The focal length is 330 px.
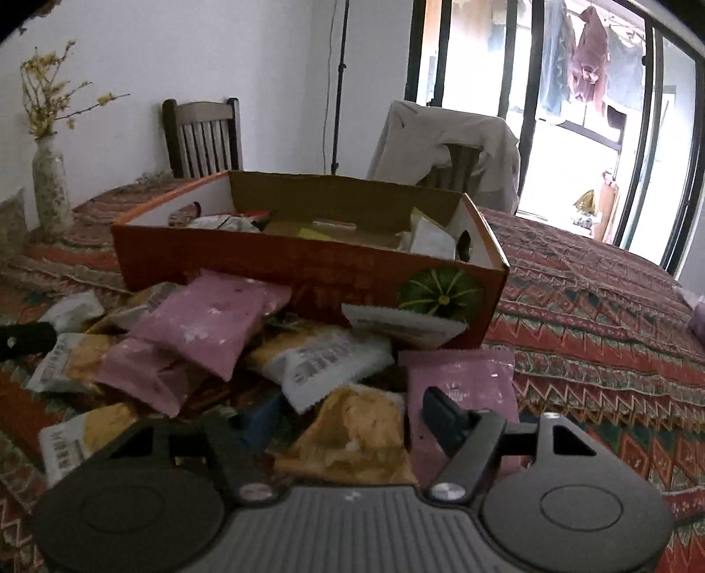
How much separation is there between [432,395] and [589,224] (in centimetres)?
406.0

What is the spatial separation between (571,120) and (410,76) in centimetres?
232.1

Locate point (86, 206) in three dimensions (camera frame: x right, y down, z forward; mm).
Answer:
(-594, -249, 514)

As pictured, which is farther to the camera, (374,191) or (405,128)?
(405,128)

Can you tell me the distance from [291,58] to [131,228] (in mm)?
1700

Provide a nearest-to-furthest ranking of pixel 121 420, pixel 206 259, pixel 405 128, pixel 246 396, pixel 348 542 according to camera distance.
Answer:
pixel 348 542
pixel 121 420
pixel 246 396
pixel 206 259
pixel 405 128

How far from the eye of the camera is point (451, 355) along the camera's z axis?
7.67 inches

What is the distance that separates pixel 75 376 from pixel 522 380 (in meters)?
0.315

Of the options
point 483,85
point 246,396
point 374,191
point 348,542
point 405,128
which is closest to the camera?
point 348,542

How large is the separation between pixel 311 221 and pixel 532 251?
12.93 inches

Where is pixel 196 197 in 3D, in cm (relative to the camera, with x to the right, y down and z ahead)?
(-19.4, -14.9, 35.2)

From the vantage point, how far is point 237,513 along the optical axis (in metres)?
0.048

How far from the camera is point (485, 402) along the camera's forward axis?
0.165 metres

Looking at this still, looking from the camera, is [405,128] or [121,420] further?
[405,128]

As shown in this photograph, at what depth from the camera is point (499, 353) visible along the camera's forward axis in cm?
19.6

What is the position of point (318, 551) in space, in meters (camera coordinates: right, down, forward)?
(-0.005, 0.036, 0.041)

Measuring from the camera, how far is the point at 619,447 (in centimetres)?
15.7

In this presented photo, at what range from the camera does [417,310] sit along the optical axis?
0.717ft

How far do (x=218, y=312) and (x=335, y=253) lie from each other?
8.1 centimetres

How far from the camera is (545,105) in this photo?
1.687 m

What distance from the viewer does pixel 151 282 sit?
252 mm

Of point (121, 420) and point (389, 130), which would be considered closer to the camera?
point (121, 420)

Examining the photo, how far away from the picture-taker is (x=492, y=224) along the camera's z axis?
1.698 ft
